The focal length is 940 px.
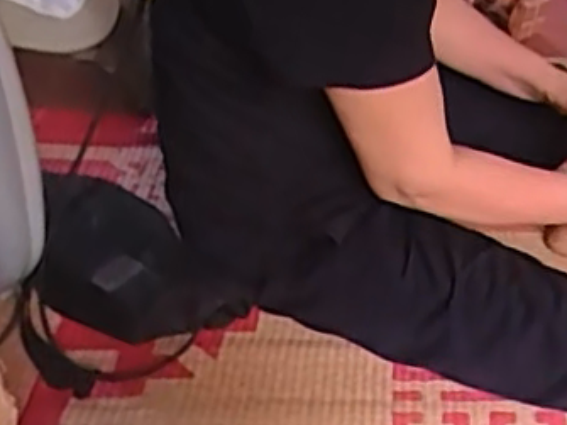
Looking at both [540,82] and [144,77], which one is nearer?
[540,82]

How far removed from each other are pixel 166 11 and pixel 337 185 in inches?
8.30

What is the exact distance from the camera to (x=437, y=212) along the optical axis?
0.881 metres

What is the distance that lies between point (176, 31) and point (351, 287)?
28.1 centimetres

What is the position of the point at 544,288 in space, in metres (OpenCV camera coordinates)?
(0.247, 0.073, 0.873)

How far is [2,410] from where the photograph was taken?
0.679 meters

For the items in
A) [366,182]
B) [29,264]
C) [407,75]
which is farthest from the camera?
[29,264]

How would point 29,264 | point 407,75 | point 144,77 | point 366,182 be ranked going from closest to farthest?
point 407,75 → point 366,182 → point 29,264 → point 144,77

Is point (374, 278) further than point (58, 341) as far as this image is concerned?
No

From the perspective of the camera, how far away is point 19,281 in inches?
37.94

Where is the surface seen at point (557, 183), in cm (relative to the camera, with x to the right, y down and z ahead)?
(27.3, -2.8, 91.1)

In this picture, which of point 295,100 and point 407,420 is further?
point 407,420

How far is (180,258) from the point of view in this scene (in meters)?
0.973

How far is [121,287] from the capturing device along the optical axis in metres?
0.977

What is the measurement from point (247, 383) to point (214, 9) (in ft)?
1.160

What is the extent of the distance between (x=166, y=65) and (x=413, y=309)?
31.6 centimetres

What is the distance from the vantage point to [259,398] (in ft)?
2.954

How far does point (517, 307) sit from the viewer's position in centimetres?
86.9

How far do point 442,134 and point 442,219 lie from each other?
0.108 m

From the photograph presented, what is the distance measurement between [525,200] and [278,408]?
0.308m

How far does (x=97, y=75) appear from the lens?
4.082 feet

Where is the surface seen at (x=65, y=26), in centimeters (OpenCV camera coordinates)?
(-27.5, -23.9, 125.4)

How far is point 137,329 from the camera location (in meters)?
0.960
